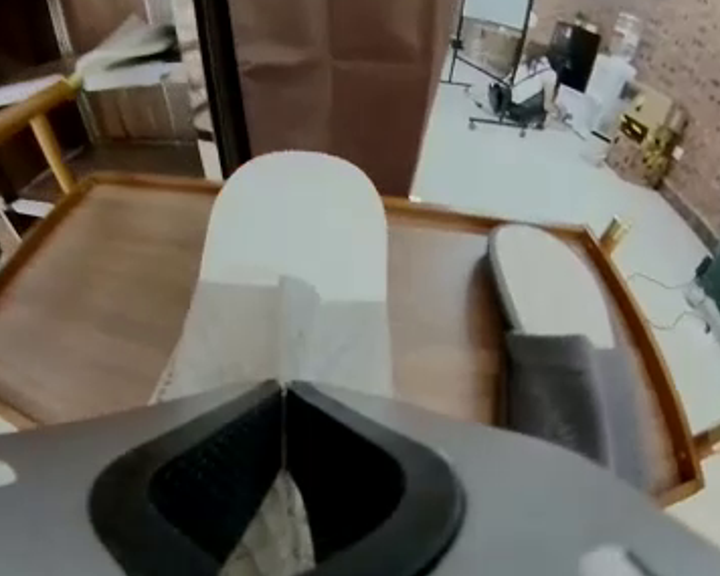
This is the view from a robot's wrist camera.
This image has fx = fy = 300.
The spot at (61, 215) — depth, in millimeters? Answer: 251 mm
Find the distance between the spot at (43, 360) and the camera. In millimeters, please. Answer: 172 mm
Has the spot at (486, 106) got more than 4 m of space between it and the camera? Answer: No
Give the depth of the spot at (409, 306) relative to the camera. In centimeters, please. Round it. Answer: 26 cm
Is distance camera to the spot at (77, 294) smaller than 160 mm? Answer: No
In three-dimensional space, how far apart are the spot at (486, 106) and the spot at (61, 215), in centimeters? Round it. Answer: 339 cm
